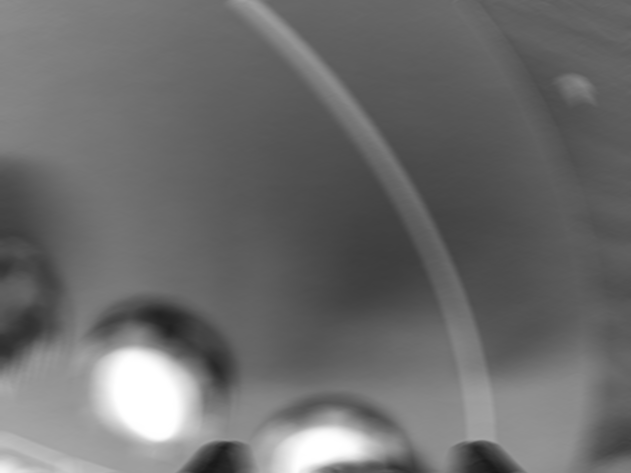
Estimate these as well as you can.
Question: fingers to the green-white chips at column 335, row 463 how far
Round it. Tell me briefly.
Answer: My estimate: 2 centimetres.

